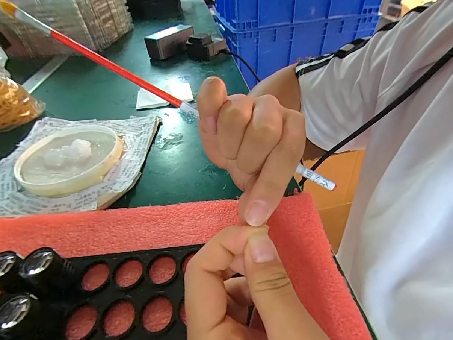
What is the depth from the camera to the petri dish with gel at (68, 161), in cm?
30.7
